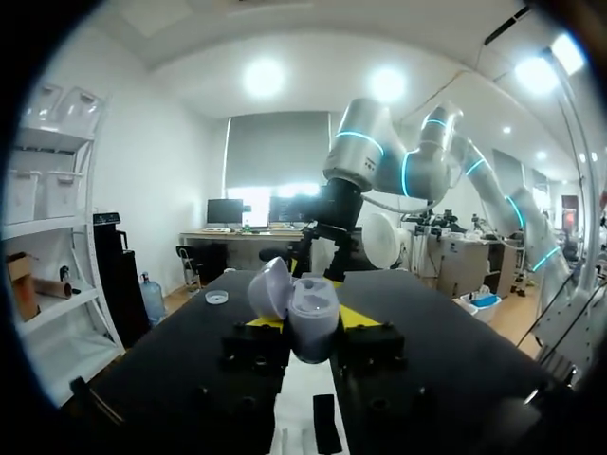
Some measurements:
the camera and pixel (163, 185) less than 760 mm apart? no
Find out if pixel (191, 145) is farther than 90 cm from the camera yes
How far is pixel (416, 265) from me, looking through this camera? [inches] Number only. 90.4
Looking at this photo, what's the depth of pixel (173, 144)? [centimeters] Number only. 185.5
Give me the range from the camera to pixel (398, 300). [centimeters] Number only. 44.6
